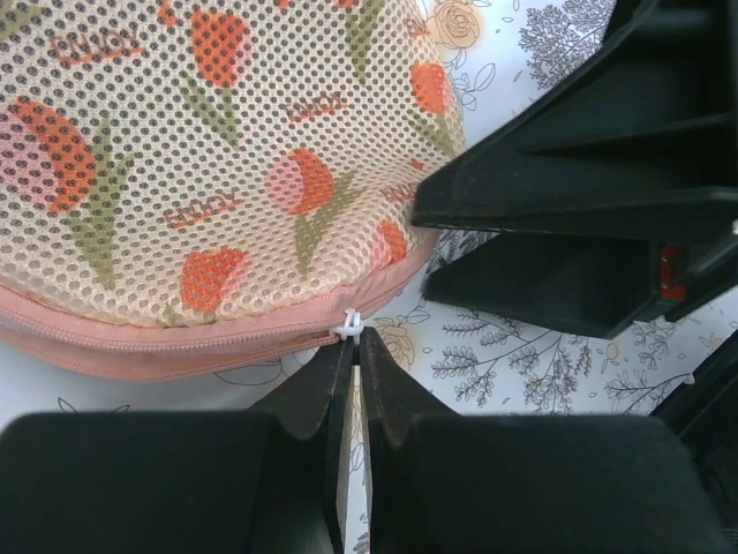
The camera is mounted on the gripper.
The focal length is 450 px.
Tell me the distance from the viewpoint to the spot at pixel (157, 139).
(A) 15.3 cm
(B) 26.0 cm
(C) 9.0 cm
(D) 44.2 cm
A
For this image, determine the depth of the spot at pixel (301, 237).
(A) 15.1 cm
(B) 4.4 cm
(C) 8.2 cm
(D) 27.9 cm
A
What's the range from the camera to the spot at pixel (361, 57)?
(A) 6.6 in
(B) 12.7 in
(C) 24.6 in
A
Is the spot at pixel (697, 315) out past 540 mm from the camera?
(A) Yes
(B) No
B
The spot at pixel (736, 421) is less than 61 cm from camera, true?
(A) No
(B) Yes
B
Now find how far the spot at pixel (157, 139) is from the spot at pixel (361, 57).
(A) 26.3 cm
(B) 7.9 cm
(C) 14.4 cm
B
